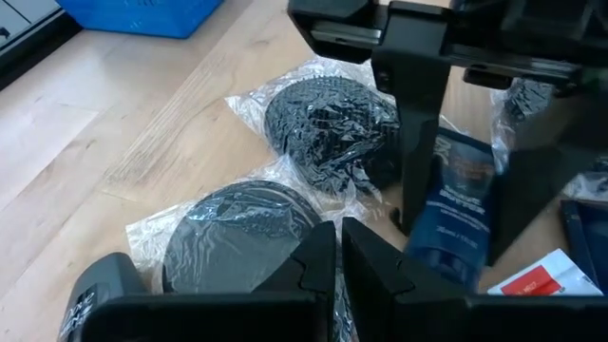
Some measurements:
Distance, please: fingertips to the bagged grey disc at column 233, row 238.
~54 millimetres

